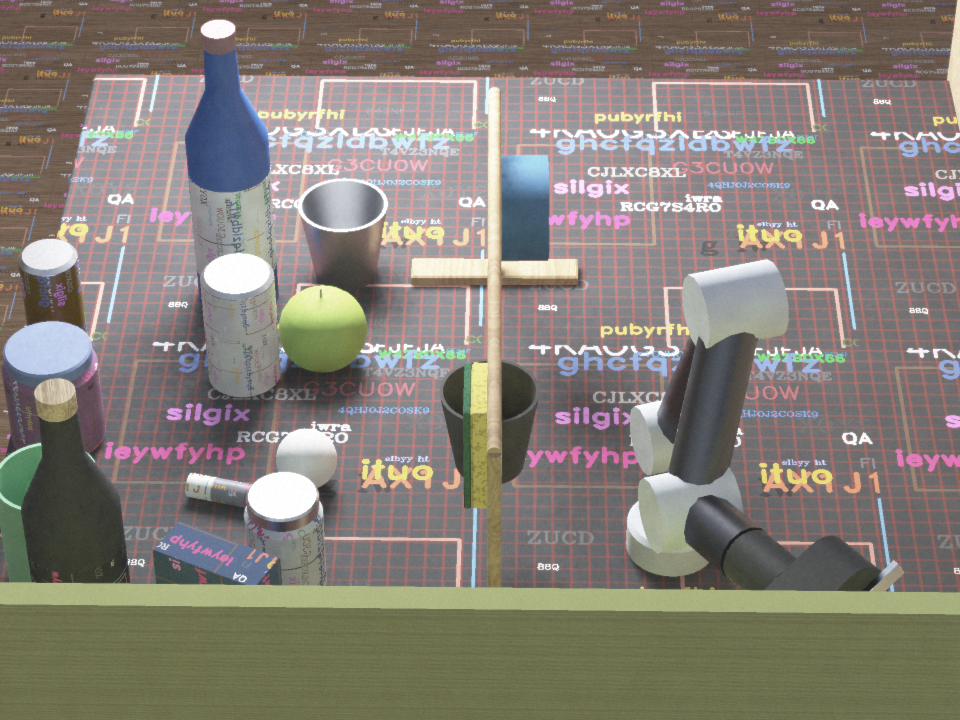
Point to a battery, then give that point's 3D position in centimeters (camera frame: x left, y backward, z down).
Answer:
(217,489), at (22.8, -229.0, 11.2)

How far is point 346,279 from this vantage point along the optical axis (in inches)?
99.24

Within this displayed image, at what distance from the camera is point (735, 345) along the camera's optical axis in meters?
1.949

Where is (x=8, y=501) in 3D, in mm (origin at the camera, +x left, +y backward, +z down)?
(382, -2138, 115)

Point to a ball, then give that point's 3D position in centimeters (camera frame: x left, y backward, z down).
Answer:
(307, 455), at (14.9, -228.1, 8.2)

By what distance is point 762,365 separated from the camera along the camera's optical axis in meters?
2.445

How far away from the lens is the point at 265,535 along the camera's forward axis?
214.6cm

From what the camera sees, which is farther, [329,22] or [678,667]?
[329,22]

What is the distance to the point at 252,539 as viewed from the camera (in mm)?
2159

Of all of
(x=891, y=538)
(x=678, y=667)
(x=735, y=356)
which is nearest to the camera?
(x=678, y=667)

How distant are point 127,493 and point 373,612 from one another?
65.6 centimetres

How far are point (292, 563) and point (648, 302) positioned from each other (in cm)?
52.4

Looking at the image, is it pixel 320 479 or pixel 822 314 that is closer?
pixel 320 479

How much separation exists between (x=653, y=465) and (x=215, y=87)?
21.35 inches

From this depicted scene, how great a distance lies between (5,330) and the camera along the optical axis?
12.082ft

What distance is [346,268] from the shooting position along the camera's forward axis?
250.9 centimetres

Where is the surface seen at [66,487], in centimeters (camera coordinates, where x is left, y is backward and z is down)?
(31.1, -198.8, 9.6)

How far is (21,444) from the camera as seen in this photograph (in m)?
2.335

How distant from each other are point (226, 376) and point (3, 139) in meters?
1.755
